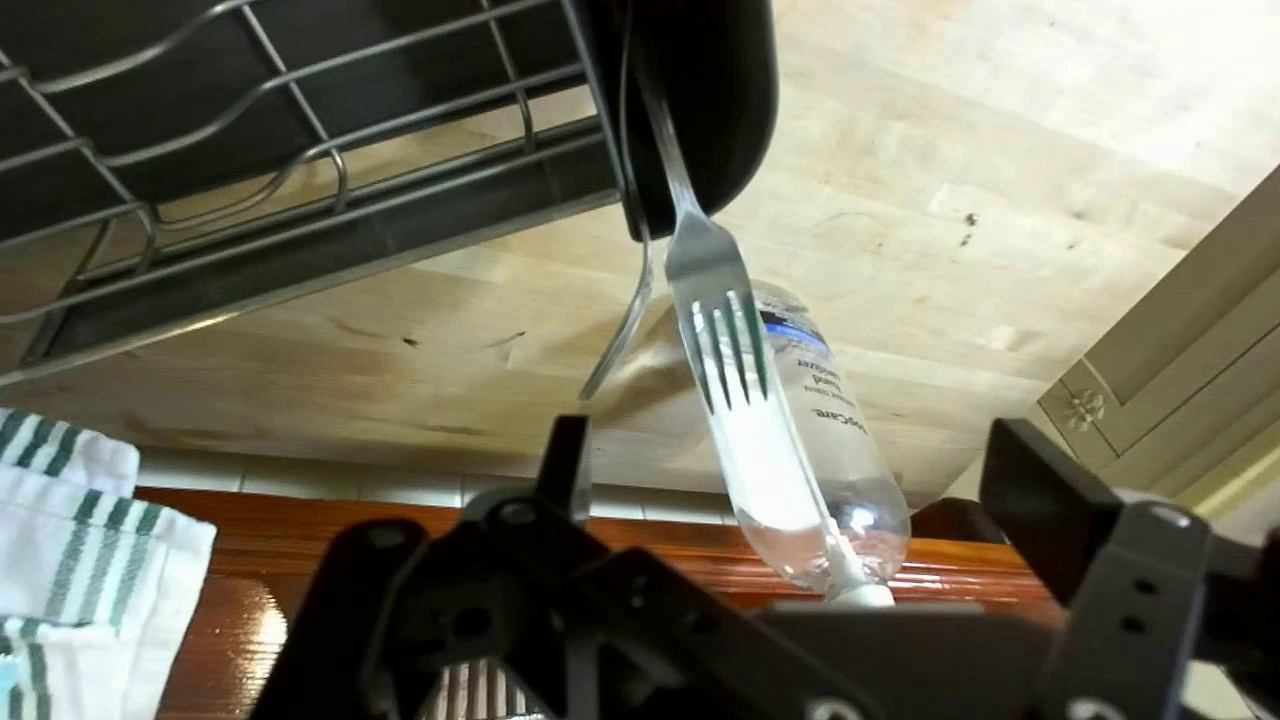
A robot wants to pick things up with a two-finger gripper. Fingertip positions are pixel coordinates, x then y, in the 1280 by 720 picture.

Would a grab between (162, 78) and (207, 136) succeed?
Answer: Yes

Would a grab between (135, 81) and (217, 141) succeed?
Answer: Yes

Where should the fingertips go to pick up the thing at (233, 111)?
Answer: [[159, 74], [208, 140]]

